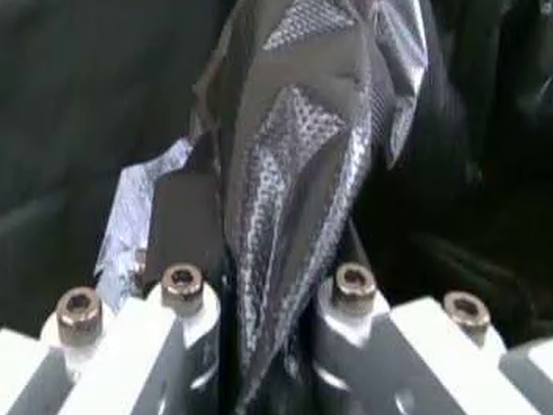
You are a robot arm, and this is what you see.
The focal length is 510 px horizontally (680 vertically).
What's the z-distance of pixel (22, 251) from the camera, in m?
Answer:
0.292
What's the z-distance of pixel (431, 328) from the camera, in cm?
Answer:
8.4
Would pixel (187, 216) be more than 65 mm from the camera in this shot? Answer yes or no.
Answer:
Yes.
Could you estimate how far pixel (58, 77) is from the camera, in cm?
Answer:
27.9
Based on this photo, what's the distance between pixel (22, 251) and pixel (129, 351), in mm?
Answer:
253
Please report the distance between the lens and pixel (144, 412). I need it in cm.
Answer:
7.3
